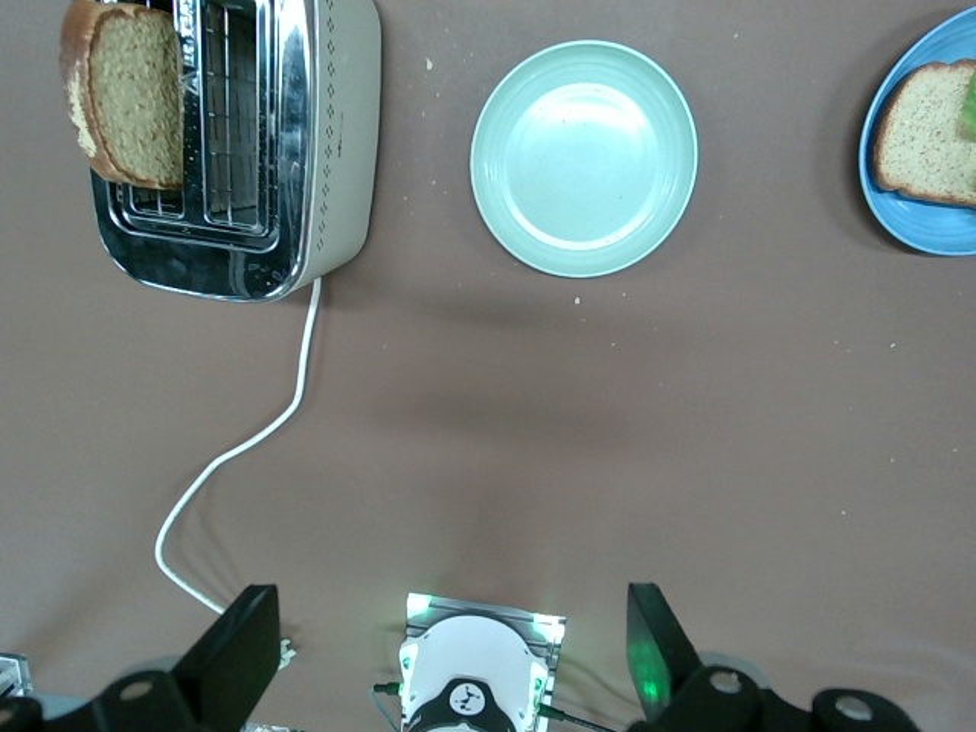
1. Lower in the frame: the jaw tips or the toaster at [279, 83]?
the jaw tips
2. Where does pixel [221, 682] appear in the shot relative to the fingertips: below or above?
below
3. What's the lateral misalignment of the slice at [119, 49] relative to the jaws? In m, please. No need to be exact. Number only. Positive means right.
-0.21
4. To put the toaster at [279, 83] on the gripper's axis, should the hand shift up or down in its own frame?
up
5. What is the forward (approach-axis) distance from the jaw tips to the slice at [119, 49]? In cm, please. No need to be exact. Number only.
20
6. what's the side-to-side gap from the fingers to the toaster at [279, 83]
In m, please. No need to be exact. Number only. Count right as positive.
-0.12
